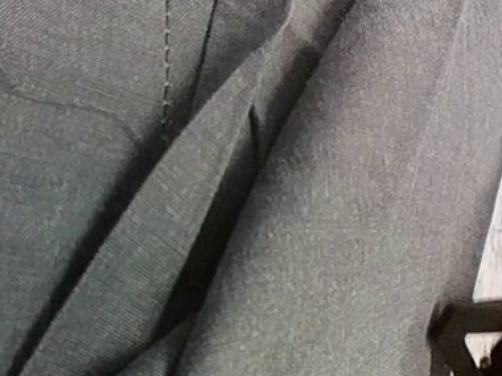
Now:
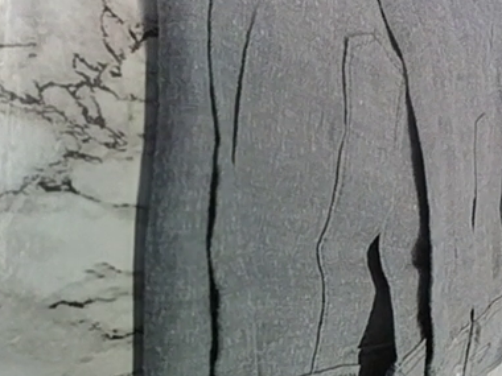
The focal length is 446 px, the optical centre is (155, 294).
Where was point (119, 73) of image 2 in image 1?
out of view
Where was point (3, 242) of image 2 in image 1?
out of view
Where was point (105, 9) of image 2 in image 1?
out of view
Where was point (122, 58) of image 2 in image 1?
out of view
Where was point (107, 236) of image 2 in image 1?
out of view
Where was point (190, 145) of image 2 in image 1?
out of view
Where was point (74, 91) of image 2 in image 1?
out of view
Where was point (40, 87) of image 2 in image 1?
out of view
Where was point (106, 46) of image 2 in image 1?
out of view
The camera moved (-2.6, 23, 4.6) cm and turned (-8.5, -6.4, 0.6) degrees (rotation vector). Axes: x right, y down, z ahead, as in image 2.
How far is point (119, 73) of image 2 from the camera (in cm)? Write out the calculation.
Same point in image 1: out of view, so can't triangulate
Depth by eye: about 7.7 cm
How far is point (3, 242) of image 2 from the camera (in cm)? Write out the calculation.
Same point in image 1: out of view, so can't triangulate
Depth by eye: about 7.4 cm
